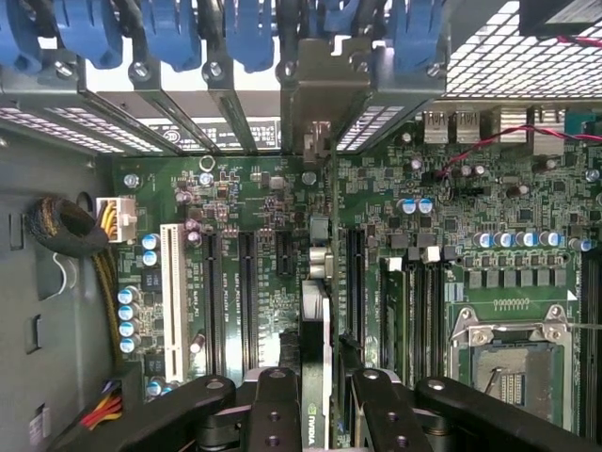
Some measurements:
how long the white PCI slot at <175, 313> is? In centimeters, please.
8.6
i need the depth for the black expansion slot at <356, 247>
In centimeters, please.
21.3
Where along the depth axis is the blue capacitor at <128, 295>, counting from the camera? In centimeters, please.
20.5
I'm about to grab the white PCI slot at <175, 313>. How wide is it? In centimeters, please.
1.2
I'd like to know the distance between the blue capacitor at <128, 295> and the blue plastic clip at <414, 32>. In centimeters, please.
18.8
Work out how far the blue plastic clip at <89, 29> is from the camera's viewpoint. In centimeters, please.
8.7
